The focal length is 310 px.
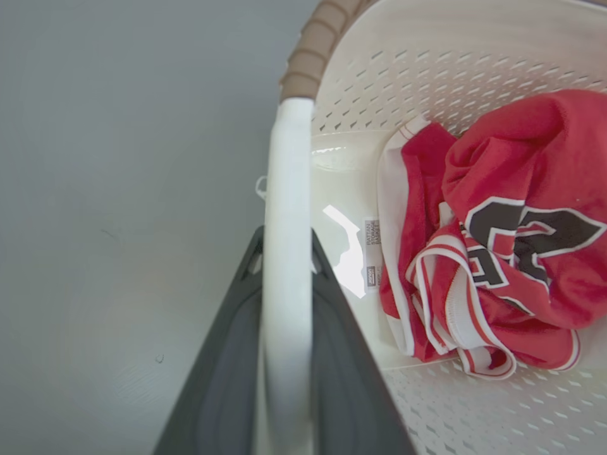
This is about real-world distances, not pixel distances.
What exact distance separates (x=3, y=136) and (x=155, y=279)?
149 mm

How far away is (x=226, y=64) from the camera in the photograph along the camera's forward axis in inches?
8.98

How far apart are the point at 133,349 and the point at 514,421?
0.242 metres

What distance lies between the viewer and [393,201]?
0.668 feet

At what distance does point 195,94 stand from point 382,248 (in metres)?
0.175

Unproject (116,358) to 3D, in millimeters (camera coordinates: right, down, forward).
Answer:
(-137, 97, 215)

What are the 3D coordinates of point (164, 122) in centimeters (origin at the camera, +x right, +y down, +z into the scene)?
(-10.2, -7.8, 21.7)

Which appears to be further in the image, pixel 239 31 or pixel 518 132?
pixel 239 31

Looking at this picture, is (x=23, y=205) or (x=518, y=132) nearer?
(x=518, y=132)

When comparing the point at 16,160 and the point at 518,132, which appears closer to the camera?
the point at 518,132

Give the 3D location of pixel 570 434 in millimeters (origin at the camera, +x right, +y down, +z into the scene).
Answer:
(137, 106, 165)

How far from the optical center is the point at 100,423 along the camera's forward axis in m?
0.214

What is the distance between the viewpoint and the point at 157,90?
0.708 ft

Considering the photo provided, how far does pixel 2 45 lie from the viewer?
0.190 meters

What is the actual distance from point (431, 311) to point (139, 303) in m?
0.198

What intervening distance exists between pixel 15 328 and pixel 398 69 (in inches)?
11.46

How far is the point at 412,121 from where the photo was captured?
0.614ft

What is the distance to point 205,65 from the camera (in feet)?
0.736

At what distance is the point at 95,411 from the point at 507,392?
278 millimetres

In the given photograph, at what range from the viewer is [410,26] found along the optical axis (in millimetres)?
110

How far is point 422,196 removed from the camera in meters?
0.202
